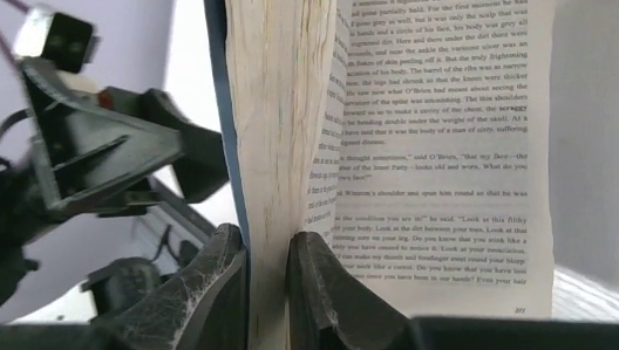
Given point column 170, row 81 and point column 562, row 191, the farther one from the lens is point column 170, row 81.
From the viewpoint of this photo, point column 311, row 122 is 15.0 cm away.
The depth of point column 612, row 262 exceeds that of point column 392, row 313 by 20.2 cm.
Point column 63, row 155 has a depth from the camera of 28.9 cm.
